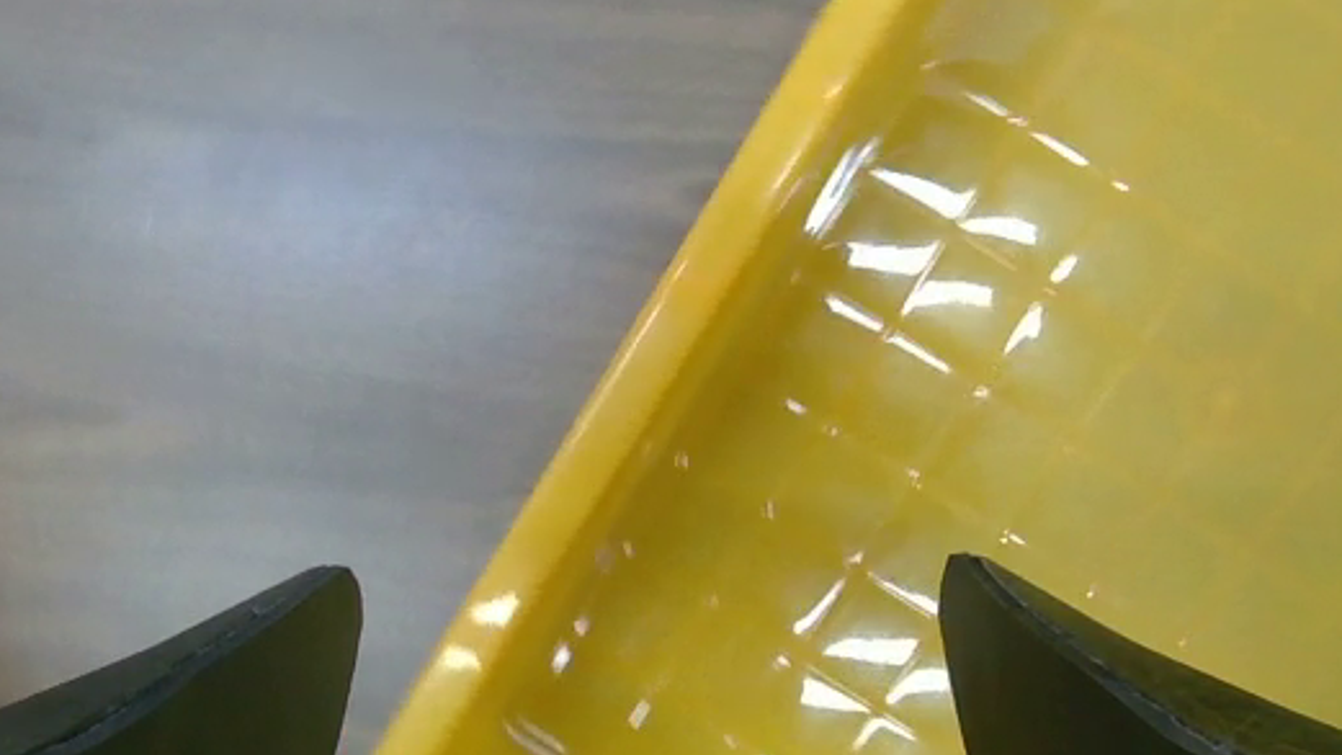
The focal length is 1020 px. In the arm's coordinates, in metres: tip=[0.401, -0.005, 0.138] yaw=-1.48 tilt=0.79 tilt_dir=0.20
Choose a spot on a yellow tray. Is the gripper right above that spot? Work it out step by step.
Yellow tray: at (1085, 271)
Spot straight below the gripper: (712, 488)
Gap right in the picture ≈ 0.089 m
Gap up in the picture ≈ 0.052 m
Picture right, in the arm's axes = (cos(yaw), sin(yaw)) = (cos(-1.48), sin(-1.48)) = (0.091, -0.996)
Picture up, in the arm's axes = (-sin(yaw), cos(yaw)) = (0.996, 0.091)
Move = gap right · picture right + gap up · picture up = 0.089 · (0.091, -0.996) + 0.052 · (0.996, 0.091) = (0.060, -0.084) m
New position = tip + move = (0.401, -0.005) + (0.060, -0.084) = (0.461, -0.089) m
Length of the move = √(0.060² + (-0.084)²) = 0.103 m
Lined up (within 0.02 m)? 0.103 ≥ 0.02, so no
